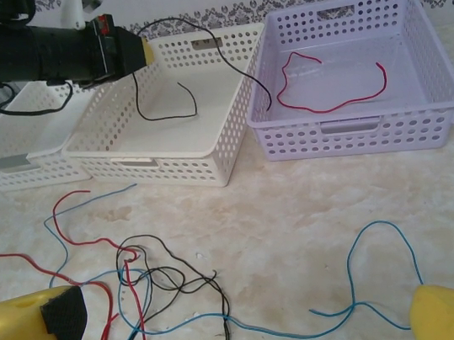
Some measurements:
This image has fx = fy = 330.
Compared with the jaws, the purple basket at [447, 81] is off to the right.
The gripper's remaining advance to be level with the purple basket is 13in.
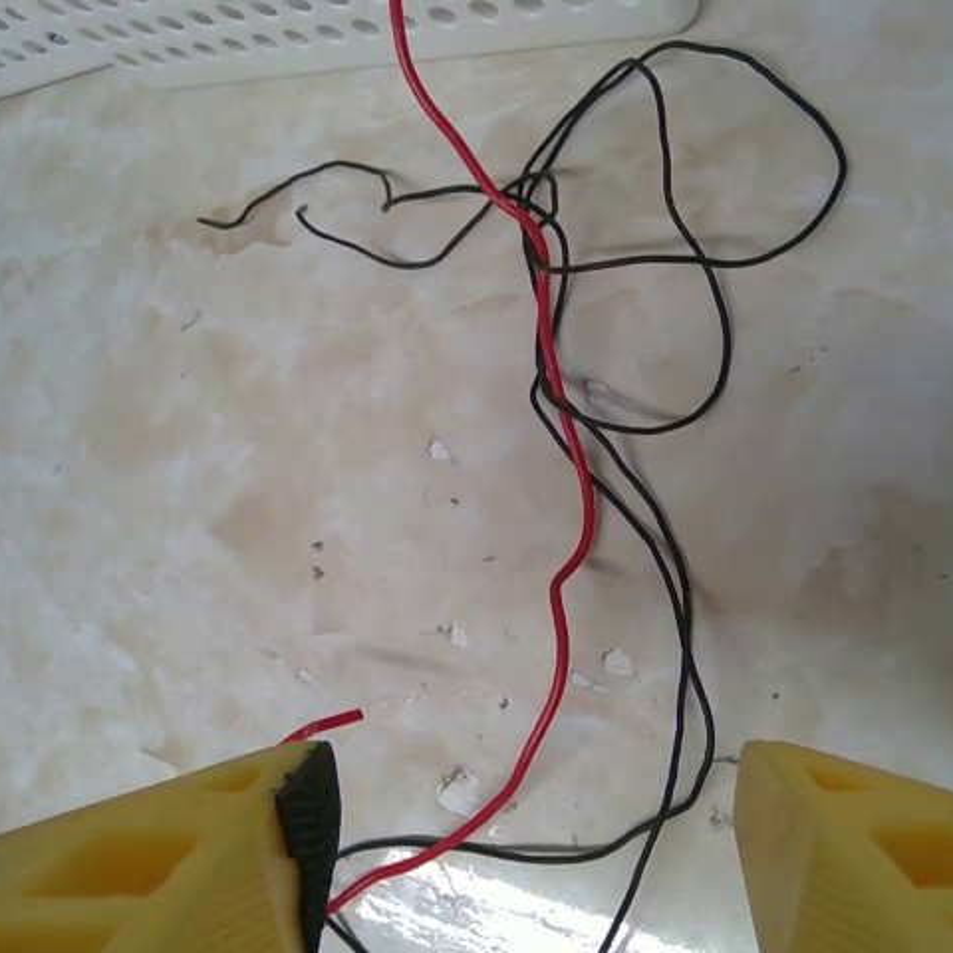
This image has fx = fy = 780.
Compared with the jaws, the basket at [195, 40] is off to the left.
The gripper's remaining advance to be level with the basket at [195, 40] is 10in.
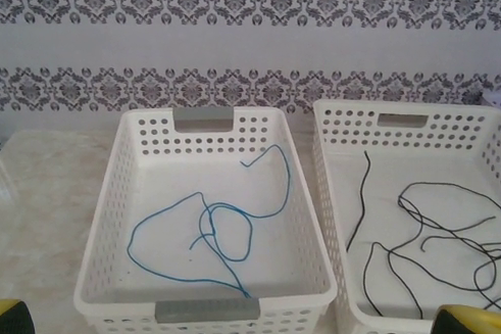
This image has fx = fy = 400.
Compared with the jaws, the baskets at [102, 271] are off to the left.
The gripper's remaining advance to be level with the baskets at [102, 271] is 9in.
